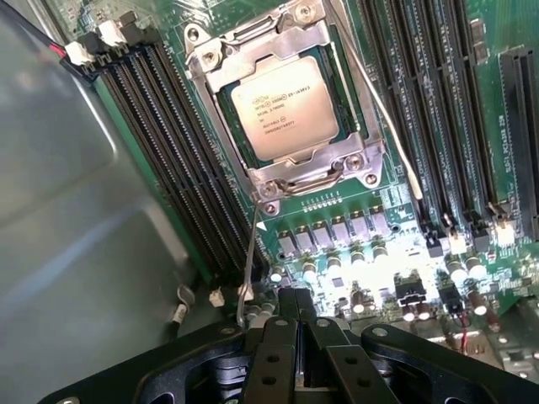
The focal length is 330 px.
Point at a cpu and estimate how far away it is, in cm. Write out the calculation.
Position in the image: (285, 111)
Edges: (242, 125), (327, 92)
Apparent span = √((327 - 242)² + (125 - 92)²) = 91 px
True span ≈ 4.3 cm
Depth = focal length · true span / apparent span = 330 · 4.3 / 91 = 15.6 cm
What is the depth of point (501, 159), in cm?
15.5
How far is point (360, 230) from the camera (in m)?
0.176
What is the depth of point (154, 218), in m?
0.200
